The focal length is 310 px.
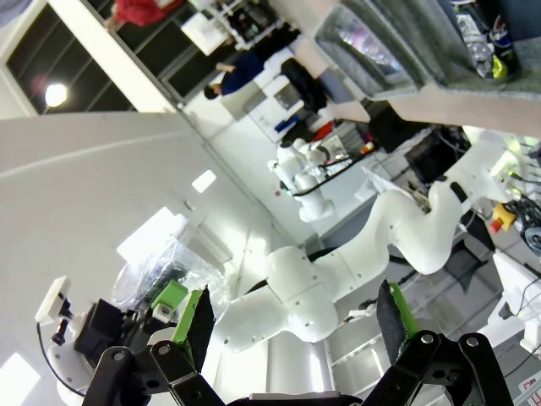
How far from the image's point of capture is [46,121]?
6.856ft

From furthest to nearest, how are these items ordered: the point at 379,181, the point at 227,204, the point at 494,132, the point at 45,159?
the point at 227,204, the point at 379,181, the point at 45,159, the point at 494,132

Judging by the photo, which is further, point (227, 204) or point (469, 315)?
point (227, 204)

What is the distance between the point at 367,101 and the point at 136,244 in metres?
1.934

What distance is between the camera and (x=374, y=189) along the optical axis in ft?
8.598

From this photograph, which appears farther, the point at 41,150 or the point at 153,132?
the point at 153,132

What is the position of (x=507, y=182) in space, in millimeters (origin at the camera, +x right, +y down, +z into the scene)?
(596, -73, 609)

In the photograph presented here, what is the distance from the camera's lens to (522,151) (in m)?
0.546

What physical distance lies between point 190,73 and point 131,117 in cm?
231.7

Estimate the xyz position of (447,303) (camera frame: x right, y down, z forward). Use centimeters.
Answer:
(183.6, 94.1, 272.4)

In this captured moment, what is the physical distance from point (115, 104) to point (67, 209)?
4.398 metres

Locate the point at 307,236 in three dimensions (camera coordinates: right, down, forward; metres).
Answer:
(0.767, 0.495, 6.132)

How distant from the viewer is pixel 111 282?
179.8 centimetres

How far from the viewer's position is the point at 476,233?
7.126 ft

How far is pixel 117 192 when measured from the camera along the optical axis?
2.485 meters

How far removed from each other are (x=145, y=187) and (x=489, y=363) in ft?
10.426

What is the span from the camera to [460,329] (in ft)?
8.462

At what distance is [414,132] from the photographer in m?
1.702

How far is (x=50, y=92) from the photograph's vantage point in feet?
11.476

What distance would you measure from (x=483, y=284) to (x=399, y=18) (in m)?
3.097

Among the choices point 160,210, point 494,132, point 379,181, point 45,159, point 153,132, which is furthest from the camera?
point 153,132

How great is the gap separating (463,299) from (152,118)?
463.5 centimetres

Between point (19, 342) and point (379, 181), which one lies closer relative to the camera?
point (19, 342)
